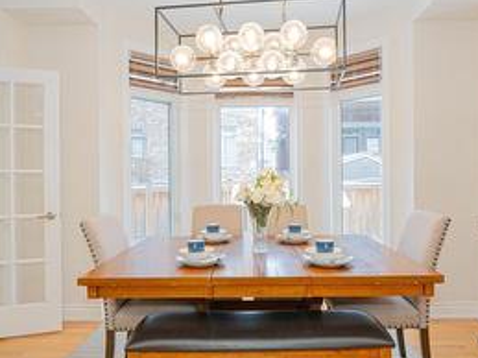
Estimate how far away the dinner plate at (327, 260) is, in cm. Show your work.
Edge pixels: (303, 259), (353, 260)
True span: about 23.9 cm
Span in the image = sqrt((353 - 303)^2 + (260 - 259)^2) = 50 px
Focal length: about 430 px
Distance from the camera = focal length * true span / span in the image = 430 * 23.9 / 50 = 205.5 cm
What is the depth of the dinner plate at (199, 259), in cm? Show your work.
Edge pixels: (176, 260), (222, 260)
True span: about 22.7 cm
Span in the image = 222 - 176 = 46 px
Distance from the camera = focal length * true span / span in the image = 430 * 22.7 / 46 = 212.2 cm
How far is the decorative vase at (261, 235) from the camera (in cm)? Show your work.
Edge pixels: (260, 218), (260, 254)
True span: about 21.6 cm
Span in the image = 254 - 218 = 36 px
Distance from the camera = focal length * true span / span in the image = 430 * 21.6 / 36 = 258.0 cm
